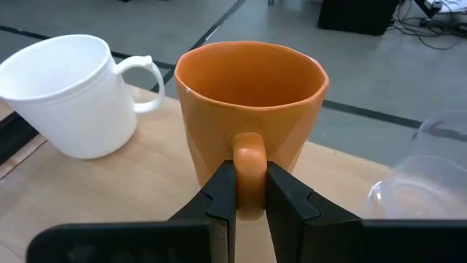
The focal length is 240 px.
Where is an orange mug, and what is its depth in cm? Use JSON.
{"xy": [252, 85], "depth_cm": 16.9}
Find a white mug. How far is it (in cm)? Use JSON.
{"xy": [74, 115], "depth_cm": 18.7}
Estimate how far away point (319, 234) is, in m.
0.055
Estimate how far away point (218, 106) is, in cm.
10.4
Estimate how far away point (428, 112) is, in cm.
147.1
